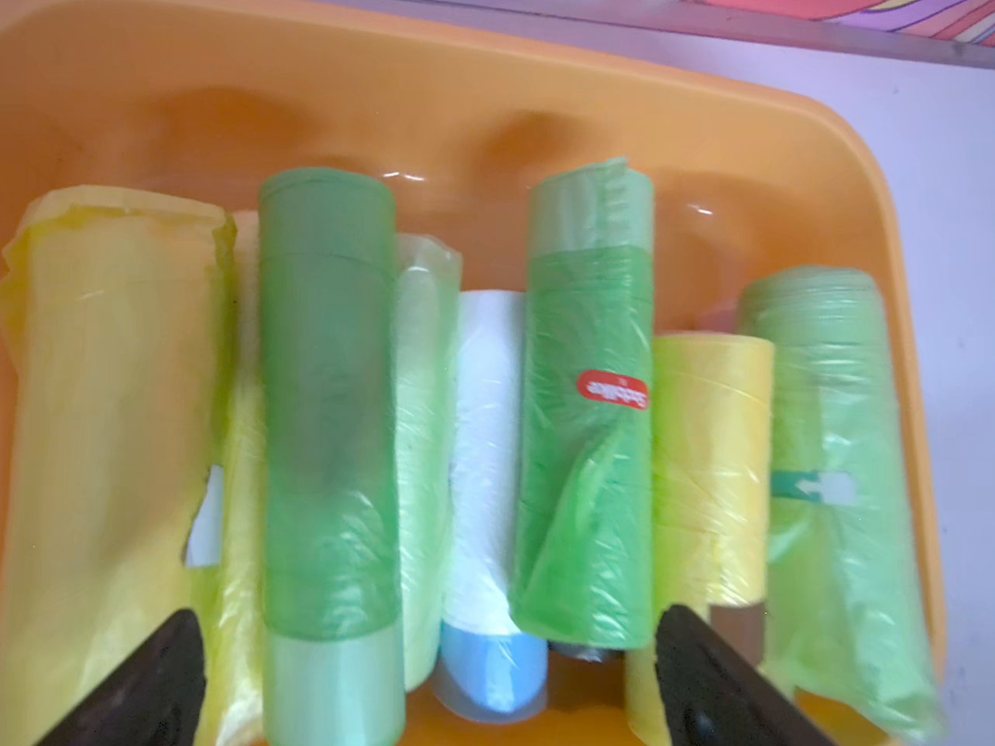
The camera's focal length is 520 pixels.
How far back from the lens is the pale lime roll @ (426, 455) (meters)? 0.181 m.
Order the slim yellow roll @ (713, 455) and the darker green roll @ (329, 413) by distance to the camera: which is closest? The darker green roll.
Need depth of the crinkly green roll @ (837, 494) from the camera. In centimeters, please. 18.1 cm.
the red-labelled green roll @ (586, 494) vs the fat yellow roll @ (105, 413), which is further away The red-labelled green roll.
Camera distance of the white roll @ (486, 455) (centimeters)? 19.2 cm.
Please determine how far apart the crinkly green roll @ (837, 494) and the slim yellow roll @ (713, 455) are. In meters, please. 0.051 m.
